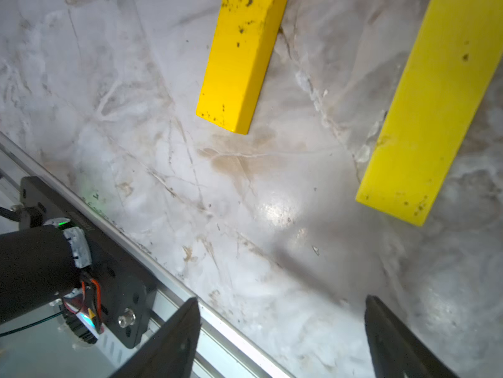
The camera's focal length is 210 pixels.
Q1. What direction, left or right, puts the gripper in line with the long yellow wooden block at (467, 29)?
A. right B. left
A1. A

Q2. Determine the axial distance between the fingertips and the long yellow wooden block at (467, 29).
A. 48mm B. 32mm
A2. B

